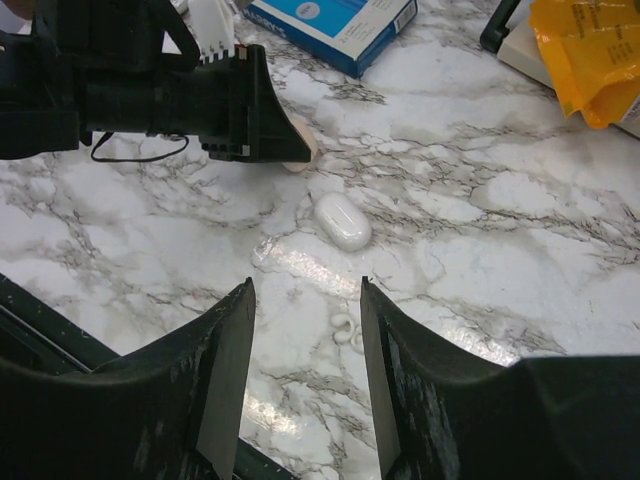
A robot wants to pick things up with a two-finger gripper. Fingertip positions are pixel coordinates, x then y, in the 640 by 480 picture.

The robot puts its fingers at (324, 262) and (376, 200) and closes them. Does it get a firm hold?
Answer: Yes

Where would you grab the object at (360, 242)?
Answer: [[320, 243], [366, 205]]

